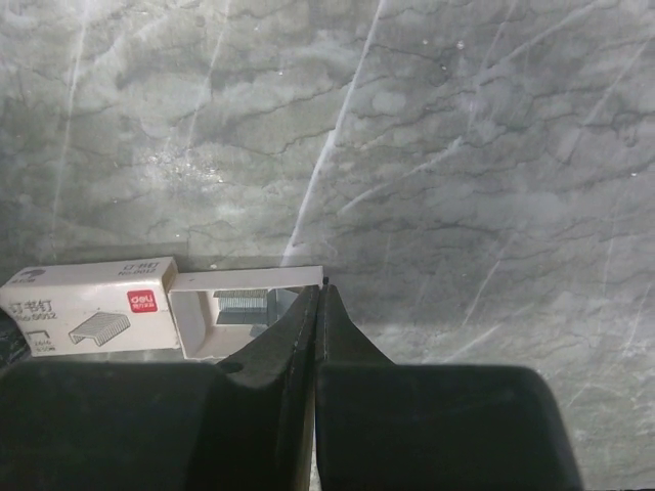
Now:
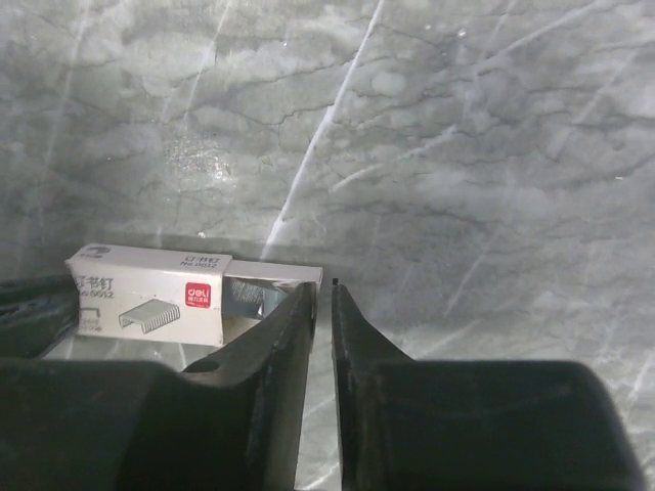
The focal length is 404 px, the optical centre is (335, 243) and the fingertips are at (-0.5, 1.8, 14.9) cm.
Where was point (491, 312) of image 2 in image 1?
[511, 316]
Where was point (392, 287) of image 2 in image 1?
[408, 301]
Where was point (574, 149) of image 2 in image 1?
[585, 150]
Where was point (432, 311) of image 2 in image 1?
[450, 320]
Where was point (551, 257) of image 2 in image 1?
[568, 258]
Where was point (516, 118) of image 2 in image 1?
[523, 124]
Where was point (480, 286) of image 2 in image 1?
[497, 293]
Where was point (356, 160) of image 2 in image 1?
[362, 181]
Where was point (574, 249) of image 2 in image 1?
[592, 248]
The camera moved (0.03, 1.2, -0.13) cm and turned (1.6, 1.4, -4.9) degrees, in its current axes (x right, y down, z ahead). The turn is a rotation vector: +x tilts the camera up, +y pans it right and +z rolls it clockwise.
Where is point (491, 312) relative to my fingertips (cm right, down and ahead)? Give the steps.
Same point in image 1: (511, 316)
Lens distortion: small
Without the rotation = (511, 316) rotated by (-1.6, -1.4, 4.9) degrees = (493, 341)
Parallax in y = 341 - 312 = 29 px
Pixels from centre = 341 - 243 = 98 px
Depth = (focal length × move down - pixels from centre × move ahead) / parallax = (404 × 1.2 - 98 × (-0.13)) / 29 = (484.8 - (-12.74)) / 29 = 497.54 / 29 = 17.2 cm
Right of the camera = (x - centre x) × depth / focal length = (491 - 335) × 17.2 / 404 = 6.6 cm
Down from the camera = (y - centre y) × depth / focal length = (312 - 243) × 17.2 / 404 = 2.9 cm
Offset = (right, down, depth) - fingertips = (6.6, 2.9, 17.2) - (-0.5, 1.8, 14.9) = (7.1, 1.1, 2.3) cm
Between the fingers? no
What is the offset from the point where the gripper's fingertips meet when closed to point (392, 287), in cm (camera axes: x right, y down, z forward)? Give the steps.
Same point in image 1: (408, 301)
Lens distortion: small
Without the rotation = (408, 301) rotated by (-1.6, -1.4, 4.9) degrees = (392, 318)
Parallax in y = 318 - 287 = 31 px
Pixels from centre = 318 - 243 = 75 px
Depth = (focal length × move down - pixels from centre × move ahead) / parallax = (404 × 1.2 - 75 × (-0.13)) / 31 = (484.8 - (-9.75)) / 31 = 494.55 / 31 = 16.0 cm
Right of the camera = (x - centre x) × depth / focal length = (392 - 335) × 16.0 / 404 = 2.3 cm
Down from the camera = (y - centre y) × depth / focal length = (287 - 243) × 16.0 / 404 = 1.7 cm
Offset = (right, down, depth) - fingertips = (2.3, 1.7, 16.0) - (-0.5, 1.8, 14.9) = (2.8, -0.1, 1.1) cm
Between the fingers? maybe
